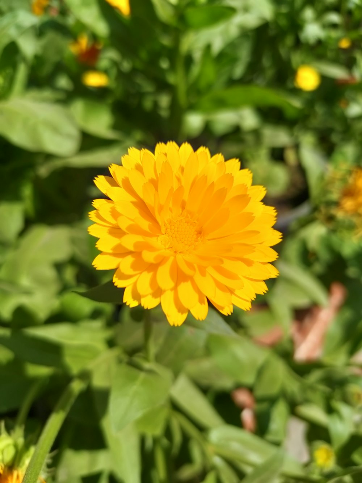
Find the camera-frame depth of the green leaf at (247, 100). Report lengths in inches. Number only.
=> 13.9
